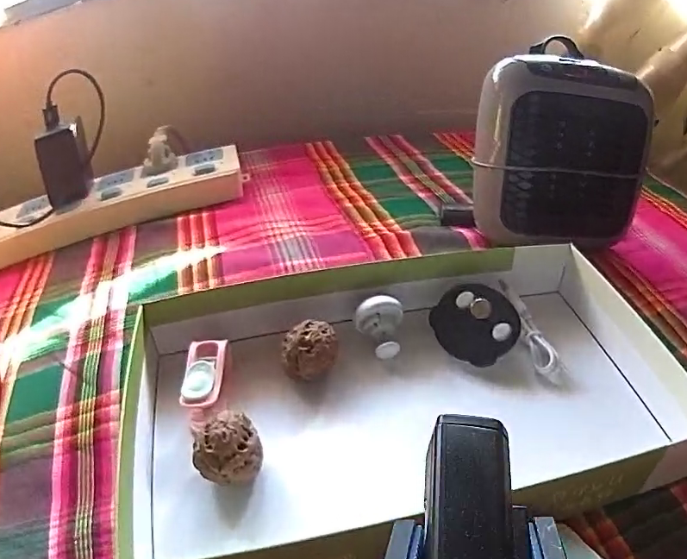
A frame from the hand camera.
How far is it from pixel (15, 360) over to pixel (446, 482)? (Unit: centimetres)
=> ~30.0 centimeters.
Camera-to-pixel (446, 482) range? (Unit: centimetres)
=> ~10.3 centimeters.
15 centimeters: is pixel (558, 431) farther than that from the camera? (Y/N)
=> Y.
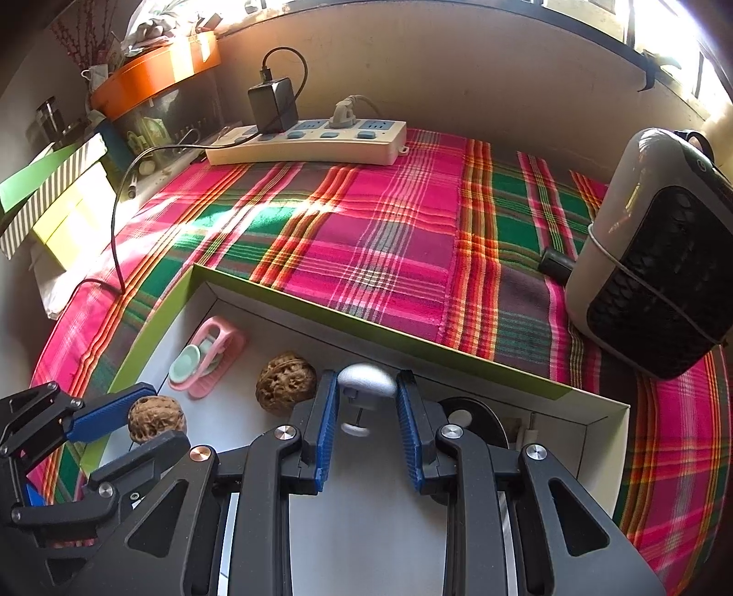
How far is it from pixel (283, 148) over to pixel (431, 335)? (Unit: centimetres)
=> ~25.7 centimeters.
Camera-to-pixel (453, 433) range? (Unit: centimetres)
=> ~7.7 centimeters.
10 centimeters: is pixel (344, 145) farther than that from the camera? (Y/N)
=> Y.
